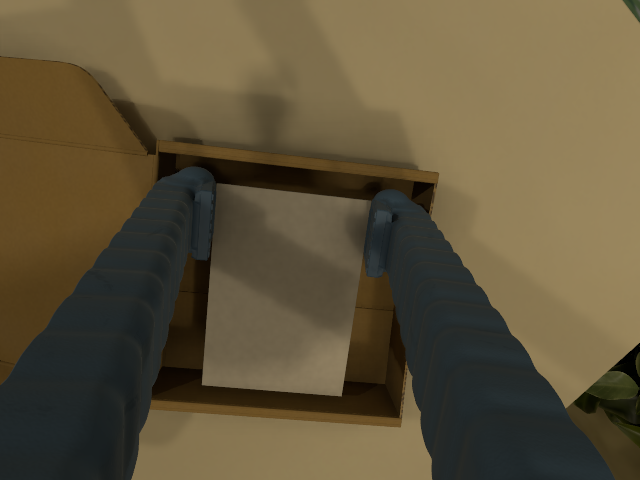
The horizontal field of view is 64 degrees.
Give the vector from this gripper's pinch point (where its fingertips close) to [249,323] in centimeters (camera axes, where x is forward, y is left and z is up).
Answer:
(1.4, 2.7, -6.3)

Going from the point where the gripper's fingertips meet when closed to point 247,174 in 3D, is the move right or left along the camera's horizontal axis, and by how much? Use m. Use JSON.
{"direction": "left", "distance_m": 0.032}

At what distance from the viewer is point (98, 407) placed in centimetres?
8.6

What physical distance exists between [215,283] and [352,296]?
0.083 meters

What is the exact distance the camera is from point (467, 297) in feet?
0.532

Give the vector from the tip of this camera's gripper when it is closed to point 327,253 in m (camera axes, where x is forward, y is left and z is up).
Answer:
(0.004, -0.021, -0.020)

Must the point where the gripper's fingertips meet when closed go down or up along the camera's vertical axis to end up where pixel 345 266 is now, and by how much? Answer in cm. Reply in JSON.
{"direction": "down", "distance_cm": 2.7}

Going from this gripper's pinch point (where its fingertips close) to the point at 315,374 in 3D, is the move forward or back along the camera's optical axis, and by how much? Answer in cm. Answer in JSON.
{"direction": "forward", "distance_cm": 2.5}

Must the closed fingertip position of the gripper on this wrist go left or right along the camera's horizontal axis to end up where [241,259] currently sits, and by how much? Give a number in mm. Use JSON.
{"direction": "left", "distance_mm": 30}

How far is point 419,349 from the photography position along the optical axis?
0.510ft

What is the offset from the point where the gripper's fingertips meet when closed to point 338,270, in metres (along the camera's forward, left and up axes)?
(0.008, -0.028, -0.030)

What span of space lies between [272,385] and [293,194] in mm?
125

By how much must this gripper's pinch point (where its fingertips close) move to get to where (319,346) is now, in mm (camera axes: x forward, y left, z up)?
(20, -16, -79)

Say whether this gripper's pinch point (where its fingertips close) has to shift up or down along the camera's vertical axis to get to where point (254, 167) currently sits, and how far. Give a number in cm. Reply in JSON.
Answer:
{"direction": "up", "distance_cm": 3.7}

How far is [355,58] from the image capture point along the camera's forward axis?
337mm

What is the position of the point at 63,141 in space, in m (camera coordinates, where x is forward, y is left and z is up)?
(0.301, 0.151, 0.058)

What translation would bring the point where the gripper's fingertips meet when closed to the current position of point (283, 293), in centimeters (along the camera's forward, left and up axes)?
(1.0, 0.6, -4.4)

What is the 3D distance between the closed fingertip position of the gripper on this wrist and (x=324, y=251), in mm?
27

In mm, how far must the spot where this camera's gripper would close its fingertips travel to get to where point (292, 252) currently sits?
19

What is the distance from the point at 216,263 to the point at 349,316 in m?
0.088
